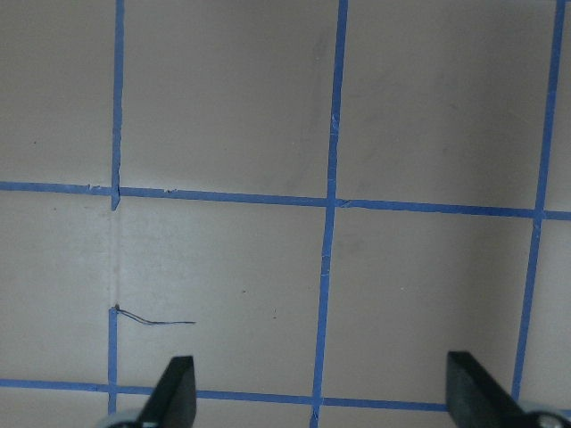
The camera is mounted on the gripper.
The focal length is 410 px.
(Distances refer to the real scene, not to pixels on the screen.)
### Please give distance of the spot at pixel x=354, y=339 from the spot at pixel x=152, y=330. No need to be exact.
I'd say 24 cm.

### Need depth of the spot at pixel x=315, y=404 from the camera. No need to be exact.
50 cm, roughly.

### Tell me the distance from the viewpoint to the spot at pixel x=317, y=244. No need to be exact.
It's 48 cm away.

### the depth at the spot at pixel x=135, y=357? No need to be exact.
50 cm from the camera.

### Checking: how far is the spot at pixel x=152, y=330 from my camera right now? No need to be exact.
Maybe 49 cm.

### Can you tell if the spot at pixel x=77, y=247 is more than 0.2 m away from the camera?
Yes

